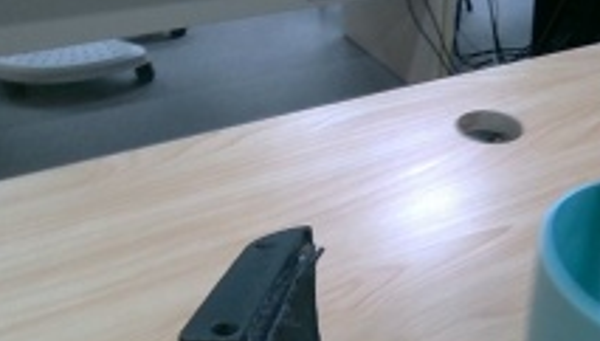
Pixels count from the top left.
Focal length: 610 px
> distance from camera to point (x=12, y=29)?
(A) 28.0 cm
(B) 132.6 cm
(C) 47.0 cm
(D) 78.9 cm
(B)
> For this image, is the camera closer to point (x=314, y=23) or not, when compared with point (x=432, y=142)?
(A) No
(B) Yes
(A)
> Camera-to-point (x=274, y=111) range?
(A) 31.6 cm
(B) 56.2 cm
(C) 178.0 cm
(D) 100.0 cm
(C)
